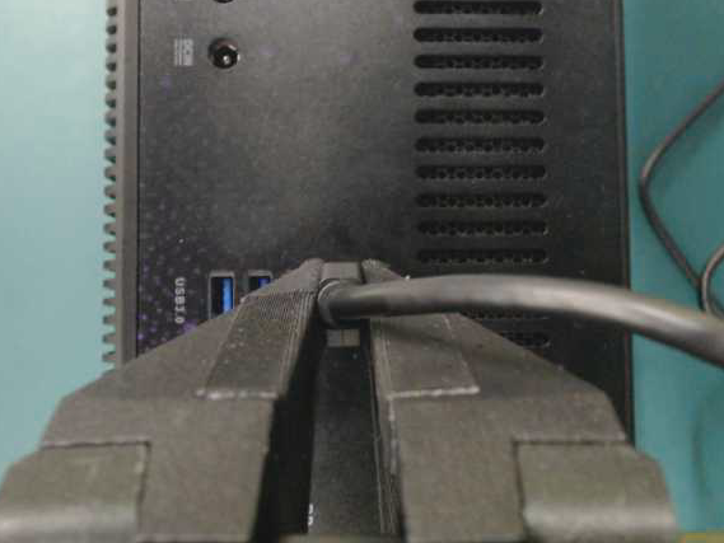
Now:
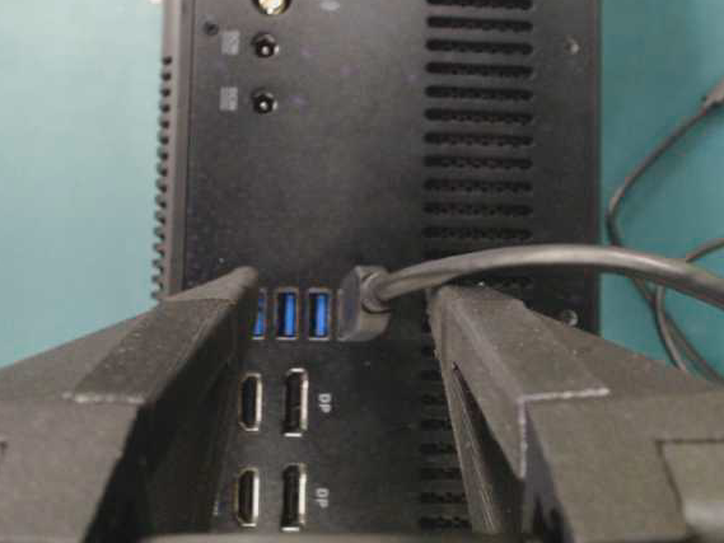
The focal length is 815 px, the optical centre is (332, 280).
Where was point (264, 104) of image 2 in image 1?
[226, 58]
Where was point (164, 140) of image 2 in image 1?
[111, 103]
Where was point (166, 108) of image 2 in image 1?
[112, 66]
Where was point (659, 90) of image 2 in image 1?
[696, 46]
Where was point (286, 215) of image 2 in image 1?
[255, 186]
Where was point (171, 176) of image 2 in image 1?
[120, 144]
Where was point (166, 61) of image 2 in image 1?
[111, 12]
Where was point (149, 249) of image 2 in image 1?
hidden
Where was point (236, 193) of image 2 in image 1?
[195, 163]
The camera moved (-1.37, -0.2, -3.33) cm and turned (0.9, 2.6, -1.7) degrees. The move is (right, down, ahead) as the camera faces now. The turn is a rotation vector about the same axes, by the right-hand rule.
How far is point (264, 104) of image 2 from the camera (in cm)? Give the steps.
In image 1: (226, 58)
Lens distortion: small
With the camera's turn undone = (226, 58) rotated by (-0.9, -2.6, 1.7) degrees = (195, 67)
Shift in x = 195 - 264 = -69 px
Pixels from centre = 195 - 332 = -137 px
Depth = (focal length × move right - pixels from centre × move ahead) / shift = (815 × (-1.37) - (-137) × (-3.33)) / (-69) = (-1116.55 - 456.21) / (-69) = -1572.76 / (-69) = 22.8 cm
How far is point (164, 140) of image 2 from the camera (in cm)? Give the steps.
In image 1: (111, 103)
Lens distortion: small
With the camera's turn undone = (111, 103) rotated by (-0.9, -2.6, 1.7) degrees = (77, 107)
Shift in x = 77 - 164 = -87 px
Pixels from centre = 77 - 332 = -255 px
Depth = (focal length × move right - pixels from centre × move ahead) / shift = (815 × (-1.37) - (-255) × (-3.33)) / (-87) = (-1116.55 - 849.15) / (-87) = -1965.7 / (-87) = 22.6 cm
